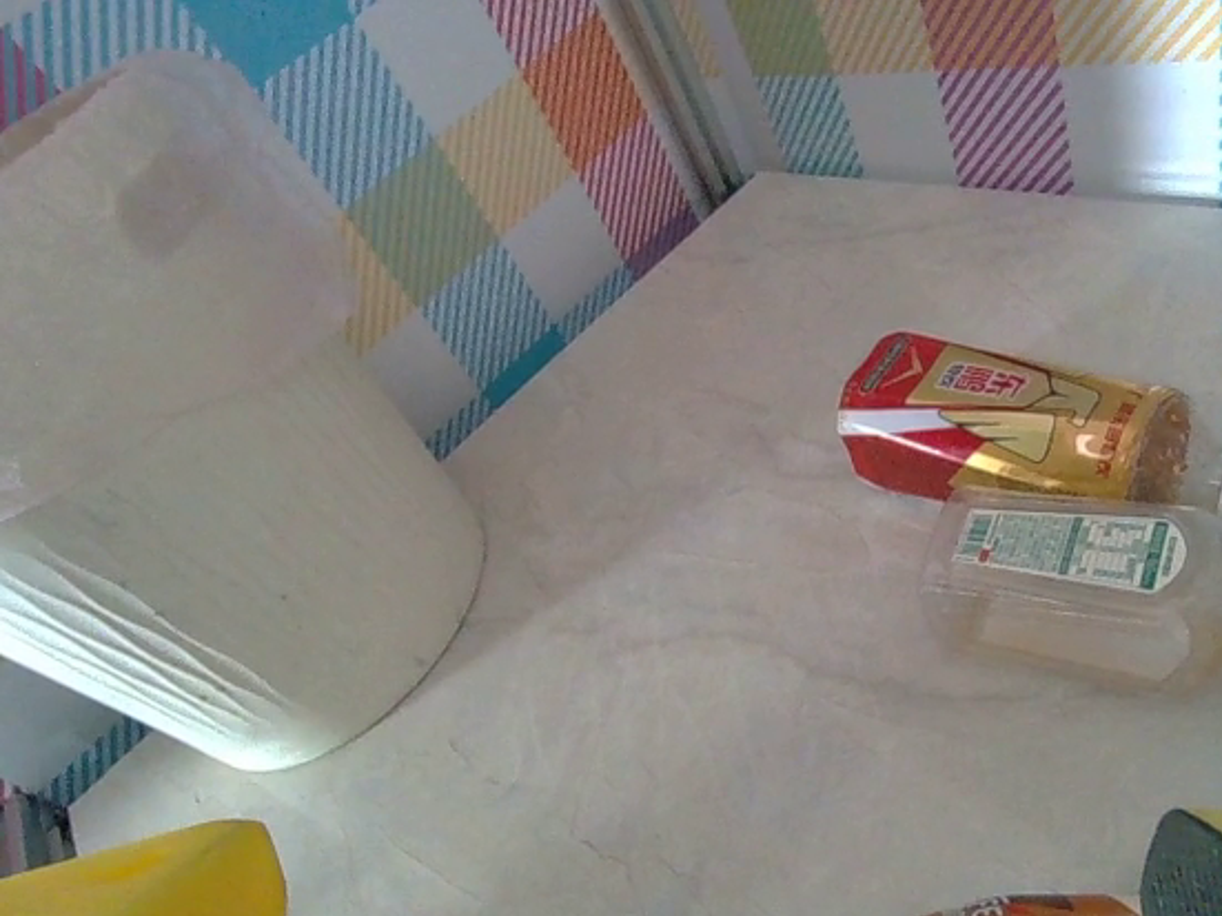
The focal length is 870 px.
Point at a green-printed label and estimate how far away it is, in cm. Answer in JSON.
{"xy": [1136, 553], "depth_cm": 29.8}
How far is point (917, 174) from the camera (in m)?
0.629
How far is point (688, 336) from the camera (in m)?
0.620
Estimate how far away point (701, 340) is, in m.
0.610
